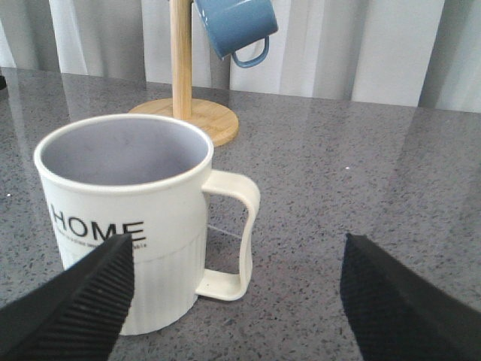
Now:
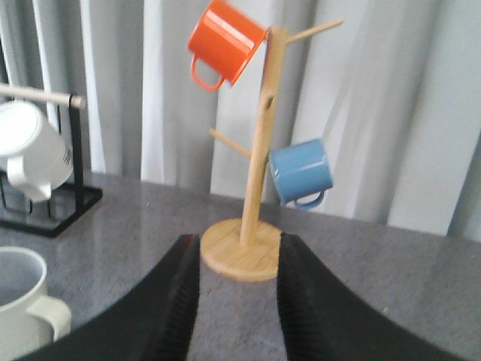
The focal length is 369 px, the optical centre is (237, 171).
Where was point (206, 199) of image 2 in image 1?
[138, 86]
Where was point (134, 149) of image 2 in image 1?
[46, 35]
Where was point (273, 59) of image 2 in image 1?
out of view
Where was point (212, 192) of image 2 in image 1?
[148, 80]
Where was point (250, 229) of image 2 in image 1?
[183, 94]
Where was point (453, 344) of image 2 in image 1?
[429, 193]
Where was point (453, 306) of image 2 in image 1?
[427, 162]
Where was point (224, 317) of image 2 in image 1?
hidden
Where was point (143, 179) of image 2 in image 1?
[63, 71]
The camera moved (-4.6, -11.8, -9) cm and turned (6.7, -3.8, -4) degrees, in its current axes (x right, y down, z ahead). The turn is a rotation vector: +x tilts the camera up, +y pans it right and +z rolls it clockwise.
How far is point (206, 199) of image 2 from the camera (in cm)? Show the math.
In image 1: (138, 86)
Lens distortion: small
Corrected for the turn = (138, 86) rotated by (-6.7, 3.8, 4) degrees = (170, 126)
Parallax in y = 126 - 199 = -73 px
Pixels from centre = 126 - 171 = -45 px
Depth = (focal length × move down - pixels from centre × move ahead) / parallax = (369 × (-11.8) - (-45) × (-9)) / (-73) = (-4354.2 - 405) / (-73) = -4759.2 / (-73) = 65.2 cm
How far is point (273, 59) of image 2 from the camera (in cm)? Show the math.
In image 1: out of view, so can't triangulate
Depth by eye ≈ 41.7 cm
